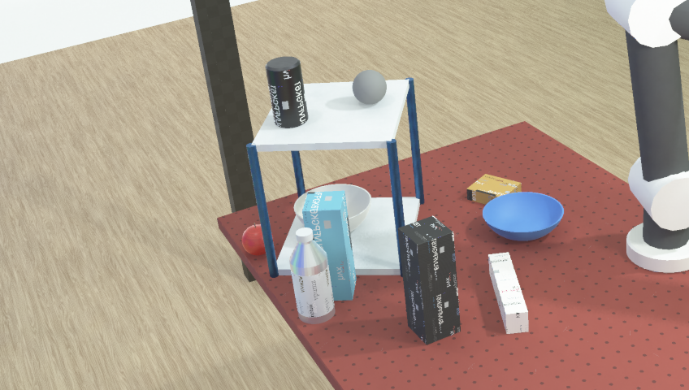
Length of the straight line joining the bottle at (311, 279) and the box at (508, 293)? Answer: 1.1 ft
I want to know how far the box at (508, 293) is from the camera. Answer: 5.8 ft
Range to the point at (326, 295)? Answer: 5.9 ft
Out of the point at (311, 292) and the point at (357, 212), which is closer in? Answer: the point at (311, 292)
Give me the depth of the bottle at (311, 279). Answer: 5.8 ft
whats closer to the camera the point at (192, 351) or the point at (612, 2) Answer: the point at (612, 2)
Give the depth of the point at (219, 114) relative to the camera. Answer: 10.6 ft
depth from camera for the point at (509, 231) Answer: 6.3 ft
